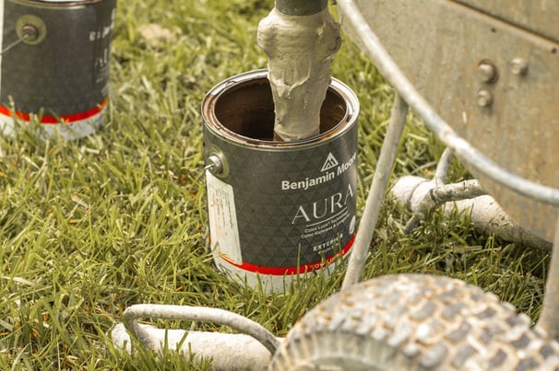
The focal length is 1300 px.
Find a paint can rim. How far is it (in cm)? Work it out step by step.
Pixel: (275, 144)
Opposite edges: (201, 111), (356, 119)
Span in pixels = sqrt((356 - 201)^2 + (119 - 111)^2) = 155 px
Actual span ≈ 17.4 cm
Distance from the camera = focal length * actual span / span in pixels = 1300 * 17.4 / 155 = 145.9 cm
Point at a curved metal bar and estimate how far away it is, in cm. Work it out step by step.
Pixel: (196, 315)
Opposite edges: (124, 311), (278, 341)
Span in pixels = sqrt((278 - 124)^2 + (341 - 311)^2) = 157 px
Actual span ≈ 15.4 cm
Distance from the camera = focal length * actual span / span in pixels = 1300 * 15.4 / 157 = 127.5 cm
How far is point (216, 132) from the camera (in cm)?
142.8
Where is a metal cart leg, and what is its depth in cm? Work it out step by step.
Pixel: (376, 191)
Opposite edges: (347, 287), (402, 99)
Span in pixels = sqrt((402 - 347)^2 + (287 - 99)^2) = 196 px
Actual span ≈ 18.3 cm
Distance from the camera = focal length * actual span / span in pixels = 1300 * 18.3 / 196 = 121.4 cm
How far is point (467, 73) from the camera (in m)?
1.15
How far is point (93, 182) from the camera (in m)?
1.67
